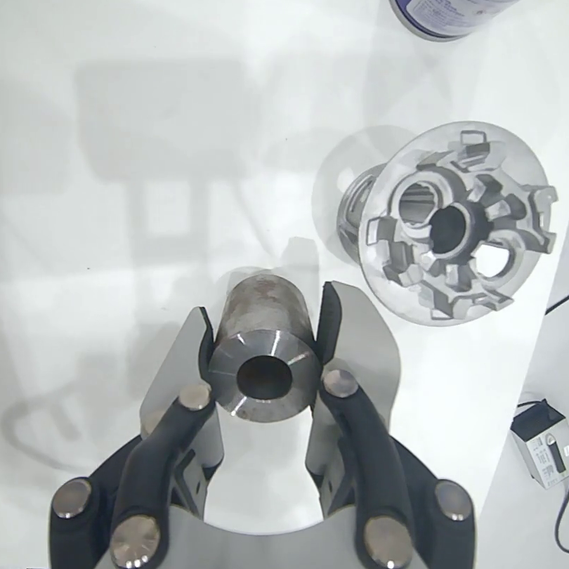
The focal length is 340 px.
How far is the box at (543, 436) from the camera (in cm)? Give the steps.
Actual size ≈ 21.2 cm
Edges: (529, 407), (564, 479)
Apparent size = √((564 - 529)² + (479 - 407)²) = 80 px
Depth = focal length × actual size / apparent size = 340 × 21.2 / 80 = 90.1 cm
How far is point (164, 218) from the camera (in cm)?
14.6
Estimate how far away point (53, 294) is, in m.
0.154
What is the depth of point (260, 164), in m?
0.141
